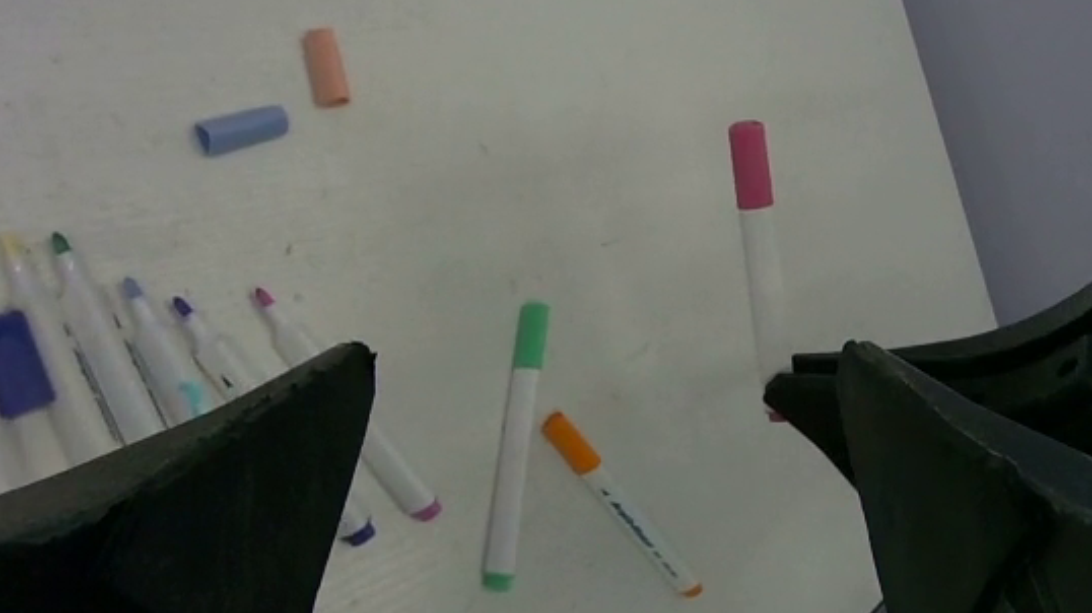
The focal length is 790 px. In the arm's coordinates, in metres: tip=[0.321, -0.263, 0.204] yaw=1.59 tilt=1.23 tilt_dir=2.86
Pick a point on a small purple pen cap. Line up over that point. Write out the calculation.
Small purple pen cap: pixel (29, 390)
Going straight down, the gripper lands at: (289, 400)
Error right in the picture ≈ -0.078 m
Error up in the picture ≈ -0.001 m
Picture right, in the arm's axes = (cos(yaw), sin(yaw)) = (cos(1.59), sin(1.59)) = (-0.019, 1.000)
Picture up, in the arm's axes = (-sin(yaw), cos(yaw)) = (-1.000, -0.019)
Move = error right * picture right + error up * picture up = -0.078 * (-0.019, 1.000) + (-0.001) * (-1.000, -0.019) = (0.002, -0.078) m
Target = tip + move = (0.321, -0.263) + (0.002, -0.078) = (0.323, -0.341) m
Length of the move = sqrt(0.002^2 + (-0.078)^2) = 0.078 m
Lined up before the move (within 0.02 m)? 0.078 >= 0.02, so no
